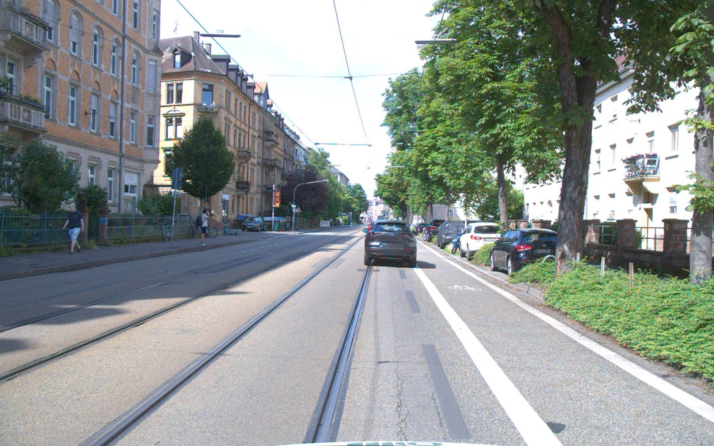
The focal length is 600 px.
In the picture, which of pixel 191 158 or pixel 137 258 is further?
pixel 191 158

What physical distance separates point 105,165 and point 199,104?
25811mm

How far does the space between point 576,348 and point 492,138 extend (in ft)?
50.4

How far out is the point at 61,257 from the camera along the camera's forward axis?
19442 millimetres

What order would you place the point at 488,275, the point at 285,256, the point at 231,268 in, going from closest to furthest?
the point at 231,268 < the point at 488,275 < the point at 285,256

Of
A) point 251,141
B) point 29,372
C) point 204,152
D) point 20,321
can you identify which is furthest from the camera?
point 251,141

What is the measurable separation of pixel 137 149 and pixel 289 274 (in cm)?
2989

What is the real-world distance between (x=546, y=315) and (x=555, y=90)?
17.9 ft

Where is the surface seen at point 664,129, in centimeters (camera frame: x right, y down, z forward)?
(1574, -447, 3134)

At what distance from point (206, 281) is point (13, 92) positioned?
18.5 m

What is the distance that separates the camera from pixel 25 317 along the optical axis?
857 centimetres

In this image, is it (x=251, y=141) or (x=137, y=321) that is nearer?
(x=137, y=321)

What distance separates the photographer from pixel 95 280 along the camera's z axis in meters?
13.7

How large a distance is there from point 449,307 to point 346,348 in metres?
4.06

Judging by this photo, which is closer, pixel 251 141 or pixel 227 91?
pixel 227 91

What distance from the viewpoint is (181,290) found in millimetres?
12000

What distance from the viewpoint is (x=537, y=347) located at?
7635mm

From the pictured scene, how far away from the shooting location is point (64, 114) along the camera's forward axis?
33.0m

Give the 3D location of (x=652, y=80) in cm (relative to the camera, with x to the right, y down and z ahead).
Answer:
(752, -345, 1562)

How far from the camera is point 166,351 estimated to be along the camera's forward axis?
6664 millimetres

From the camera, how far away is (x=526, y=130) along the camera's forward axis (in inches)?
815

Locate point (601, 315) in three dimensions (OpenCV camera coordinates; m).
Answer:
(3.78, 1.45, 9.52)

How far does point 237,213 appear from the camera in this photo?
73.0 meters
